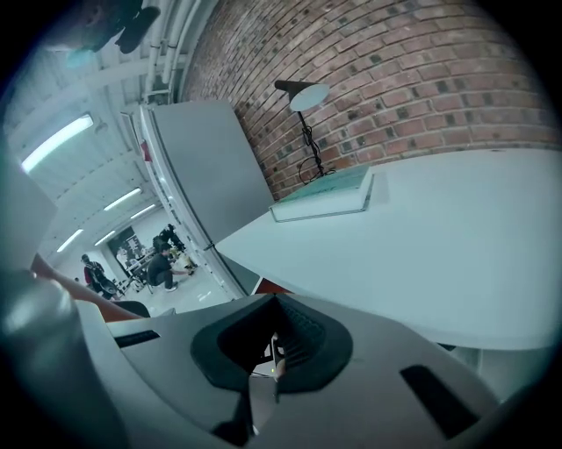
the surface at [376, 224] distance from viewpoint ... 12.3 cm
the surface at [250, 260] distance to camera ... 17.4 cm
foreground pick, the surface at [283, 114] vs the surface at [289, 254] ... the surface at [289, 254]
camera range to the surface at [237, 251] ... 22.7 cm
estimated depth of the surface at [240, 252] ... 21.7 cm
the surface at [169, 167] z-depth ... 47.8 cm
